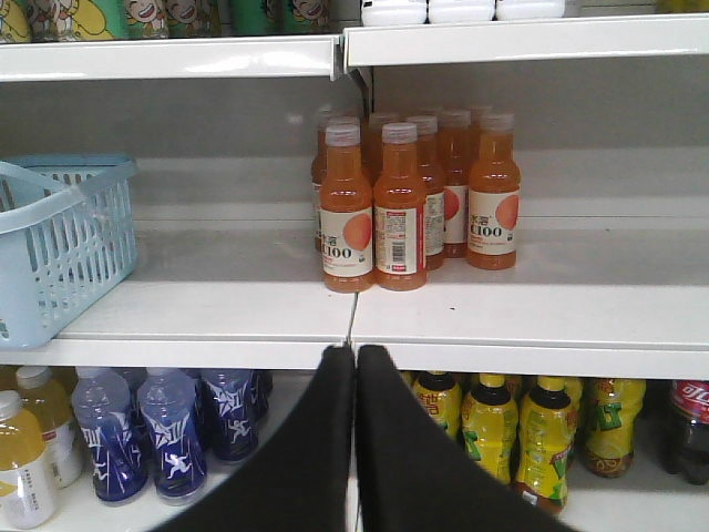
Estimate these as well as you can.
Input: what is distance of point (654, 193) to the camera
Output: 82.4 cm
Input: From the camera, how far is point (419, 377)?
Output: 70.9 cm
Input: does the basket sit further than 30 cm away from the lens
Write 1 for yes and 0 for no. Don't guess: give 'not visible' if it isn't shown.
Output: 1
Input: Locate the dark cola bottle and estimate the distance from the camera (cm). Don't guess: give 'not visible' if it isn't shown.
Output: (689, 426), 72.5 cm
